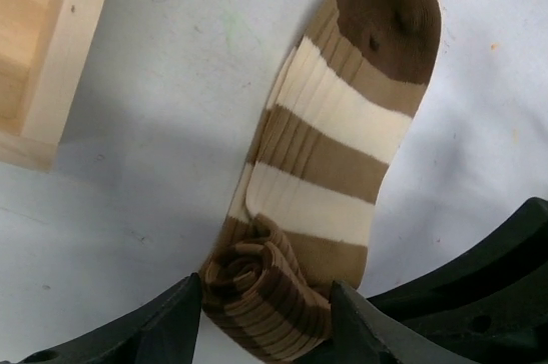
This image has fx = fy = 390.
distance camera the long brown-and-cream striped sock near [350, 87]
Measure in cm. Return JSON.
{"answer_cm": 17.8}
In gripper-forward terms, how far away is the wooden tray near [25, 45] from the tips? Measure in cm. Return JSON.
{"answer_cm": 3.0}
gripper to the wooden tray near [25, 45]: go left or go right? Return JSON.
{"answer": "left"}
Sideways move to line up with the long brown-and-cream striped sock near [350, 87], please. Measure in cm. Return JSON. Count right as positive.
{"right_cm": 3.6}
